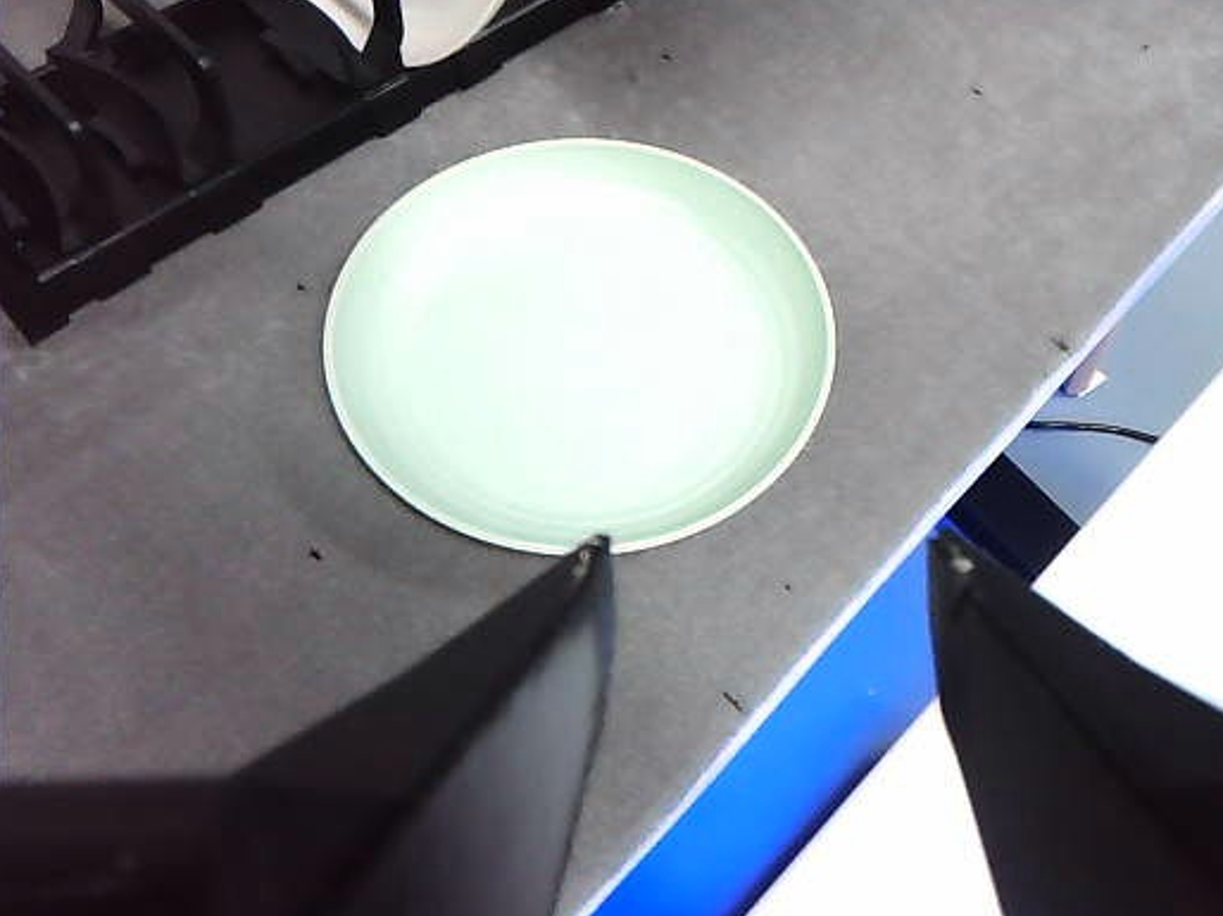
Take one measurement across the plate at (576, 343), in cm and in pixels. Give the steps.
Physical span: about 19.8 cm
Opposite edges: (324, 347), (833, 347)
Span in the image = 833 - 324 = 509 px
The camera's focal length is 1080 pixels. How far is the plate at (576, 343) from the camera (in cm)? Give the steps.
Distance = focal length * physical span / span in the image = 1080 * 19.8 / 509 = 42.0 cm
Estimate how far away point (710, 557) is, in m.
0.410
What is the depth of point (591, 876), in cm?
34.7
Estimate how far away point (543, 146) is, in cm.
47.4
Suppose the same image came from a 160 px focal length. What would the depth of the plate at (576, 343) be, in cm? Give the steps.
Distance = focal length * physical span / span in the image = 160 * 19.8 / 509 = 6.2 cm
